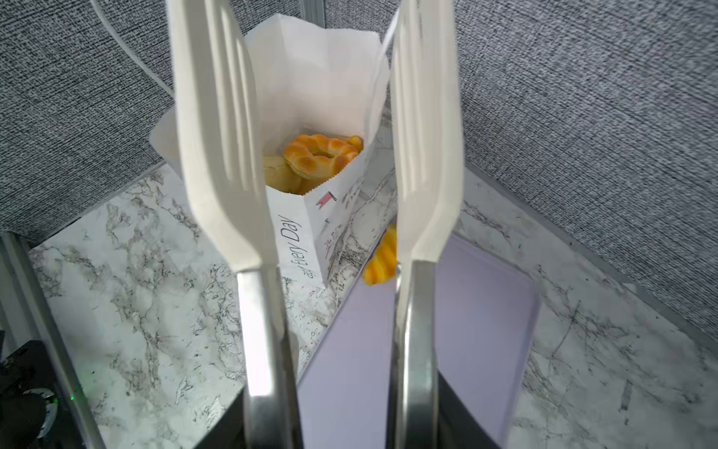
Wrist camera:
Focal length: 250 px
gripper tip distance to the yellow croissant at <380, 270>: 0.308 metres
the white paper bag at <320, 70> forward distance from tips along the approach axis: 0.288 metres
the white paper bag left-right offset from the jaws: 0.030 metres left
vertical aim offset for the white paper bag, gripper frame: 0.097 metres up
